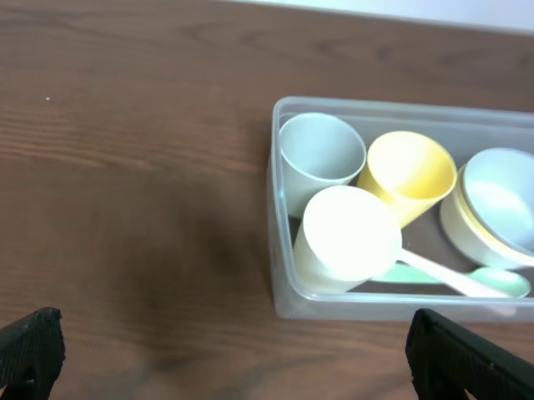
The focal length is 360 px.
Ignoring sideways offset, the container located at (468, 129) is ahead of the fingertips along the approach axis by 27.4 centimeters.
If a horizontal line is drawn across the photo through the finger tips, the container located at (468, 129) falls above it.
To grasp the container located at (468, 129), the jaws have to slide right.
